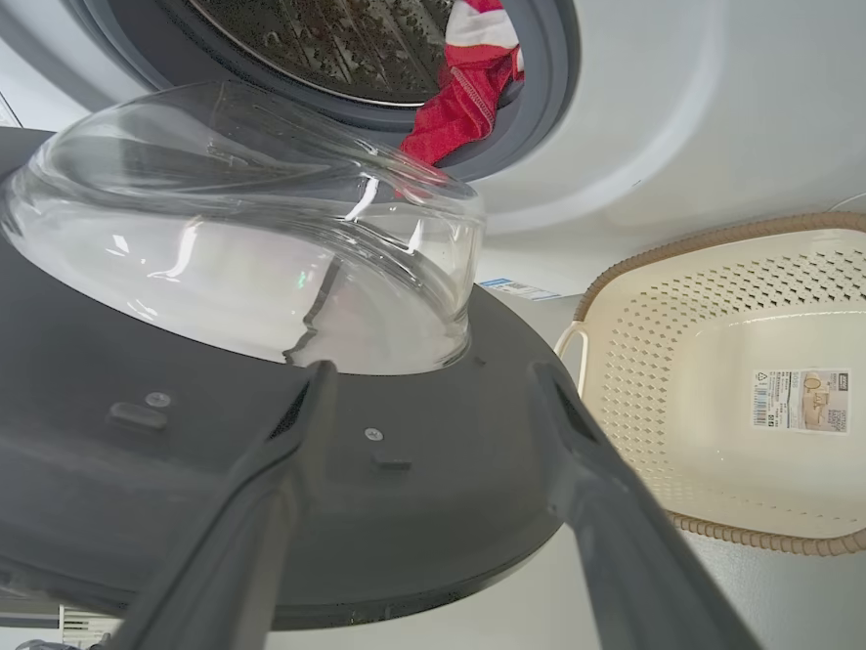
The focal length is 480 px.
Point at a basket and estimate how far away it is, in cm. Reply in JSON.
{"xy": [788, 304], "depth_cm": 45.1}
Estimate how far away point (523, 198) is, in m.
0.458
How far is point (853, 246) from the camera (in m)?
0.334
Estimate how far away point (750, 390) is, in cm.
47.8
